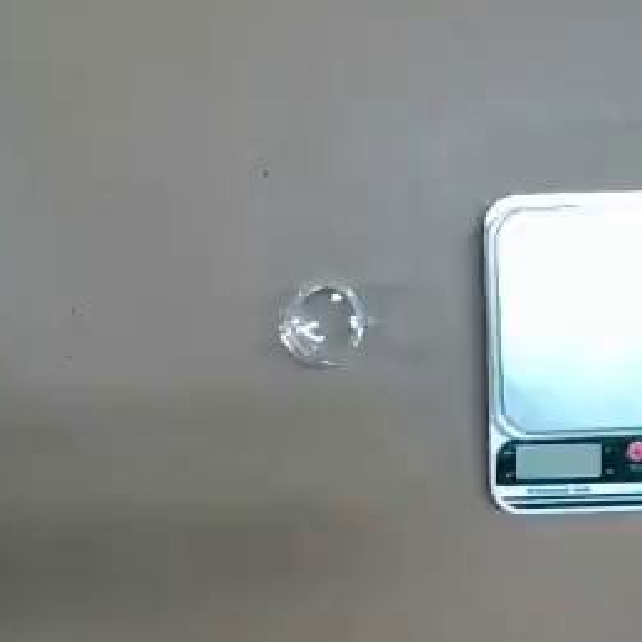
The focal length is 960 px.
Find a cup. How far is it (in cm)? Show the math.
Position in the image: (322, 324)
Edges: (277, 325), (366, 325)
Size in the image = 366 - 277 = 89 px
Physical size ~ 5.8 cm
Distance = focal length * physical size / size in the image = 960 * 5.8 / 89 = 62.6 cm
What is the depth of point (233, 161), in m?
0.613
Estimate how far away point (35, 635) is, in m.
0.644
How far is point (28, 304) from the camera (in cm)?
62.2
